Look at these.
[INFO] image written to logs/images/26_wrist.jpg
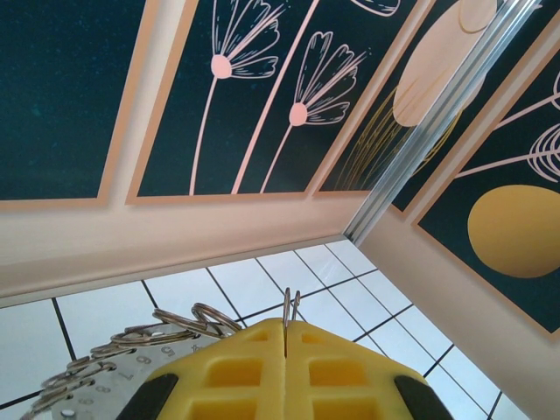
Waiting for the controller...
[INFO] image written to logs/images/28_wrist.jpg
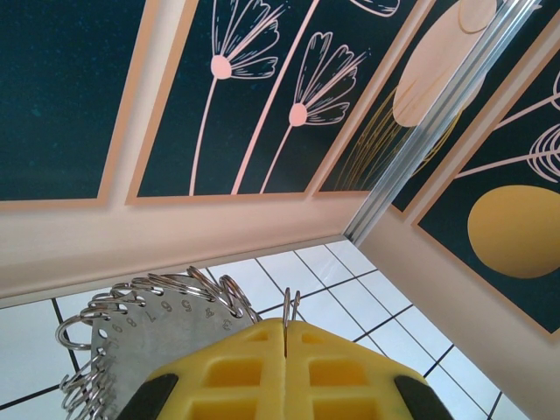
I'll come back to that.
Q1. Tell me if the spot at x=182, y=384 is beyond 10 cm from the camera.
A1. No.

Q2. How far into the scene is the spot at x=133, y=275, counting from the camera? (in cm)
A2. 46.2 cm or so.

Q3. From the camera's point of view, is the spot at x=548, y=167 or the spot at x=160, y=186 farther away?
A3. The spot at x=548, y=167 is deeper.

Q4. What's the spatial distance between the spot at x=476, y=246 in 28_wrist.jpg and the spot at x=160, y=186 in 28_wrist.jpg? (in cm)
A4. Roughly 62.7 cm.

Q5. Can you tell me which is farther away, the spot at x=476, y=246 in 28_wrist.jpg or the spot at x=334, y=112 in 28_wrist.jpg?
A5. The farther one is the spot at x=476, y=246 in 28_wrist.jpg.

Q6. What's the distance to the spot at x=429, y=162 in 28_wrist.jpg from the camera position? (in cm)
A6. 75.4 cm.

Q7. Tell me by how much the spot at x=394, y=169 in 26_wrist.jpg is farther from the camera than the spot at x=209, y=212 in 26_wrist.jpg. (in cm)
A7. Estimated 28.5 cm.

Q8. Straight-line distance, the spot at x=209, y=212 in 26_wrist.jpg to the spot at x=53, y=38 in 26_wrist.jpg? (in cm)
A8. approx 28.1 cm

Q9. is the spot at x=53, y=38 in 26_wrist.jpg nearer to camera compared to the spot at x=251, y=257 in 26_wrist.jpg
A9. Yes.

